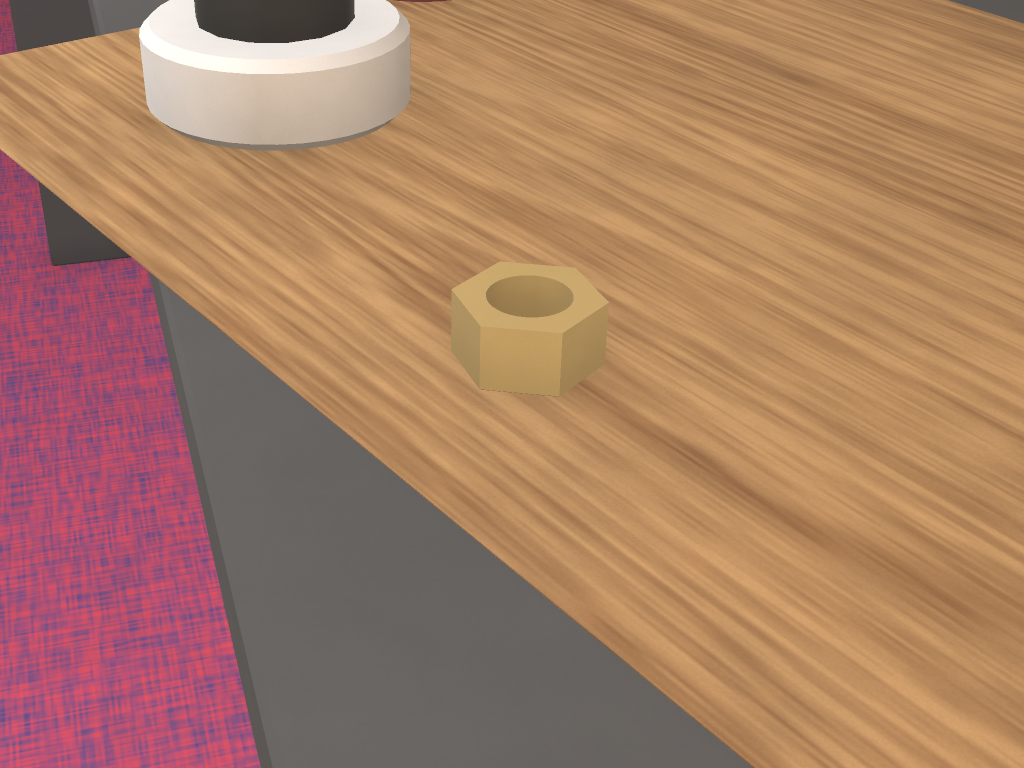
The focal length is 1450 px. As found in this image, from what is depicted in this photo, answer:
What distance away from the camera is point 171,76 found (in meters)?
0.531

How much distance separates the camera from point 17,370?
1739mm

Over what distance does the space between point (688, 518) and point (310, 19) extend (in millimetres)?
273

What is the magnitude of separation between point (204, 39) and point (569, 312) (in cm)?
21.8

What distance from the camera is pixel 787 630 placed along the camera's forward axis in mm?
320

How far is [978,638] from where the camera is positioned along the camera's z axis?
319 millimetres

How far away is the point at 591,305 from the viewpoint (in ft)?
1.317

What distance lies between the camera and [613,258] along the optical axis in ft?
1.544

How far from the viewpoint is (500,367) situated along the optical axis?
0.396 metres

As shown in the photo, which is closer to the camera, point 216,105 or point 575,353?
point 575,353

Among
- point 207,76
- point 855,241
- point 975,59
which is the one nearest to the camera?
point 855,241

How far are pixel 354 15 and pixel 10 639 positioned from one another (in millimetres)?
957

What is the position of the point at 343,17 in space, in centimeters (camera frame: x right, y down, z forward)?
(-6.4, -13.8, 54.7)

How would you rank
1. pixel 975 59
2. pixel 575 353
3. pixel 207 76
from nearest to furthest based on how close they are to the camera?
pixel 575 353
pixel 207 76
pixel 975 59

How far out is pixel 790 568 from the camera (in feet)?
1.110

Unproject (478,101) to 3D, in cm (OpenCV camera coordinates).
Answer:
(-1.4, -11.4, 58.6)

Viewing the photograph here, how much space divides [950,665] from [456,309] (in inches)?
6.55

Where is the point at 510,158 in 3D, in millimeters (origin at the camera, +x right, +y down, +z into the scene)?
(-1, -84, 537)

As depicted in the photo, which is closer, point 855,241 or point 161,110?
point 855,241

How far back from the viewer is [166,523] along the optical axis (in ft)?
4.904

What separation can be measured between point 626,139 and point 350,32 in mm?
112

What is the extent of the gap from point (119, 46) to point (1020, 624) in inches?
18.25
